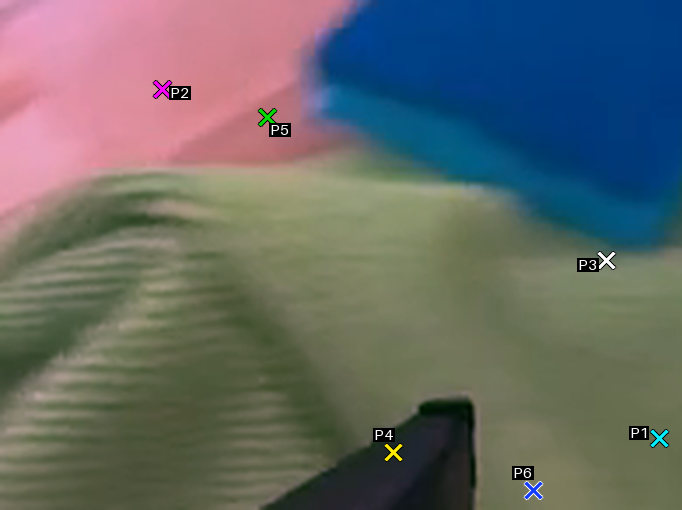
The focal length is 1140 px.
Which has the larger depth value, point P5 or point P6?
Point P5.

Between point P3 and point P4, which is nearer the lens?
Point P4.

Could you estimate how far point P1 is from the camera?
0.151 m.

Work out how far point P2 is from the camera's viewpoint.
0.224 m.

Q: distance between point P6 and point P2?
0.115 m.

